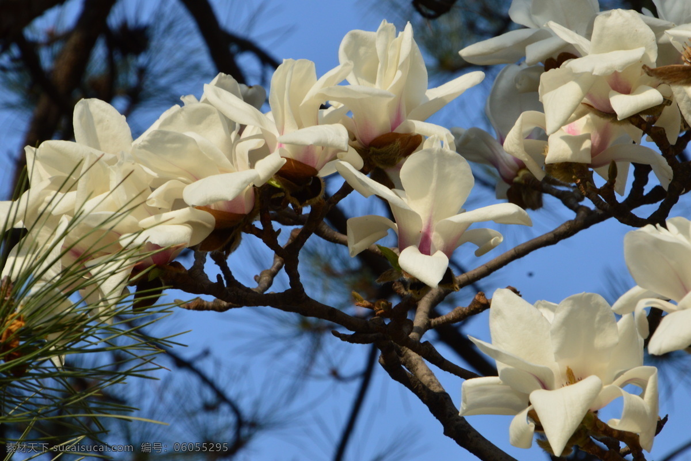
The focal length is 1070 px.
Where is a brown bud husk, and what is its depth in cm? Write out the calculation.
Position in the image: (391, 148)
Endpoints: (364, 157), (421, 138)
Span in the image = sqrt((421 - 364)**2 + (157 - 138)**2) = 60 px
Actual span ~ 3.8 cm
Depth = focal length * actual span / span in the image = 1070 * 3.8 / 60 = 67.8 cm
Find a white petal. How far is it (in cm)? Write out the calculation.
Position in the image: (445, 94)
Endpoints: (408, 117), (483, 72)
Span in the image = sqrt((483 - 408)**2 + (117 - 72)**2) = 87 px
Actual span ~ 5.6 cm
Depth = focal length * actual span / span in the image = 1070 * 5.6 / 87 = 68.9 cm
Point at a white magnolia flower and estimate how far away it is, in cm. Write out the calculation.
Position in the image: (562, 369)
Endpoints: (473, 342), (656, 384)
Span in the image = sqrt((656 - 473)**2 + (384 - 342)**2) = 188 px
Actual span ~ 10.5 cm
Depth = focal length * actual span / span in the image = 1070 * 10.5 / 188 = 59.8 cm
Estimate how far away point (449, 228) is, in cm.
63.2
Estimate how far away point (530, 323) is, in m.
0.60
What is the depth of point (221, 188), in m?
0.60
